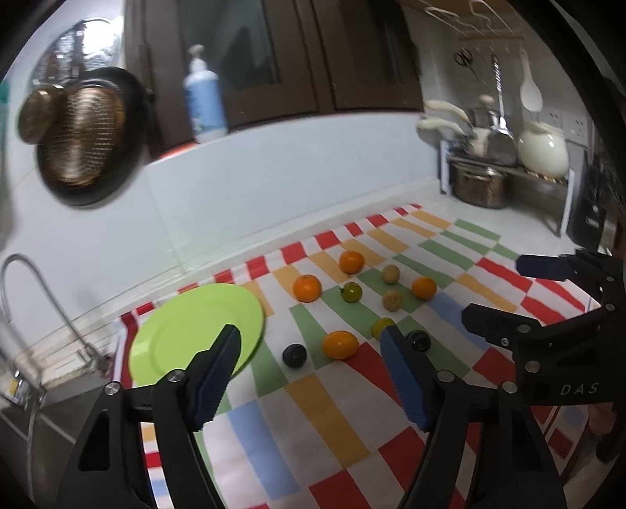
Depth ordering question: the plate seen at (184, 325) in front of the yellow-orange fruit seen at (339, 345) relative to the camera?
Nope
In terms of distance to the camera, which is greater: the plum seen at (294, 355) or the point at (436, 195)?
The point at (436, 195)
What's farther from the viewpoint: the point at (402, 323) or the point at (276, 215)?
The point at (276, 215)
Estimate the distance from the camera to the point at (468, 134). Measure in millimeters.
Around 483 mm
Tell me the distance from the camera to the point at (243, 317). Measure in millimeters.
Around 318 mm
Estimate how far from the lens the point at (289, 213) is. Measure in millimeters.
Around 456 mm
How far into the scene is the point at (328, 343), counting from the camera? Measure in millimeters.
Around 244 mm
